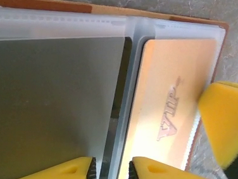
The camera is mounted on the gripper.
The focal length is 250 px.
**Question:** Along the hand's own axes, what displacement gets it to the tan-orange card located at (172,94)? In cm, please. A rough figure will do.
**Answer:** Shift 3 centimetres right, 1 centimetre up and 3 centimetres forward.

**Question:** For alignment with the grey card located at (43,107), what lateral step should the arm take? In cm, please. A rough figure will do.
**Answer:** It's 2 centimetres left.

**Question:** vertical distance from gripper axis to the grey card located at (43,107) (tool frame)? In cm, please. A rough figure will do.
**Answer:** Looks like 3 centimetres up.

